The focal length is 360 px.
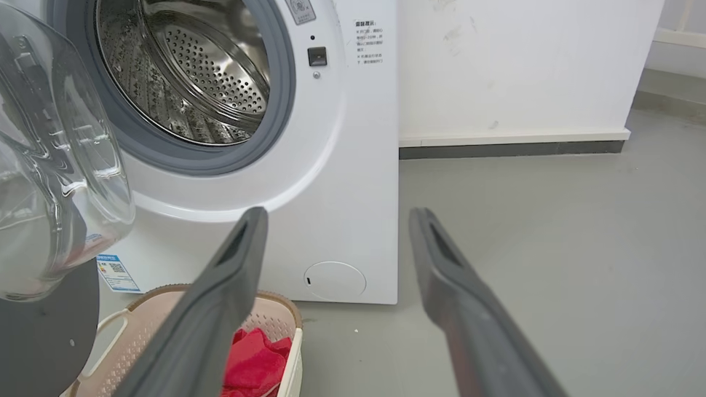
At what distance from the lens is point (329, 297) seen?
68.2cm

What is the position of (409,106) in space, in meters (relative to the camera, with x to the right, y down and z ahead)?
(0.163, -0.272, 1.071)

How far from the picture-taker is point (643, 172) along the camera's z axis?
100.8 cm

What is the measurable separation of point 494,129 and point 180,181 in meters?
0.89

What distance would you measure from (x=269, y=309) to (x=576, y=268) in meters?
0.63

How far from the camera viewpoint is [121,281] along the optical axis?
715 millimetres

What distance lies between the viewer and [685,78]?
4.430ft

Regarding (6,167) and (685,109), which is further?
(685,109)

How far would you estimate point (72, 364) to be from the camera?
0.897 feet

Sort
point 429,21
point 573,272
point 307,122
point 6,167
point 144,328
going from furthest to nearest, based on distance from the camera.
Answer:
1. point 429,21
2. point 573,272
3. point 144,328
4. point 307,122
5. point 6,167

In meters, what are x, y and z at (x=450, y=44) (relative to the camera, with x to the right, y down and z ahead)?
(0.255, -0.411, 0.964)

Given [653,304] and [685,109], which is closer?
[653,304]

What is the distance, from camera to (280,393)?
0.42 meters

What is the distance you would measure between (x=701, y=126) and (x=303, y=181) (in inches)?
53.81

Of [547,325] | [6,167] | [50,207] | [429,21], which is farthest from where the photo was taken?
[429,21]

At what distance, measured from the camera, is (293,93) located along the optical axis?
470 millimetres

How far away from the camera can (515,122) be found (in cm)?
107.4

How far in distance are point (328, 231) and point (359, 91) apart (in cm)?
23.7

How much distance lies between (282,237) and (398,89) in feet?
1.01

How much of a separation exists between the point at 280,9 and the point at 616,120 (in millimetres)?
1056

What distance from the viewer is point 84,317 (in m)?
0.31

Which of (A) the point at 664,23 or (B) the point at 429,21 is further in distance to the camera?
(A) the point at 664,23

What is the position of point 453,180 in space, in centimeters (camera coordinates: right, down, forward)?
(28.7, -5.4, 105.6)
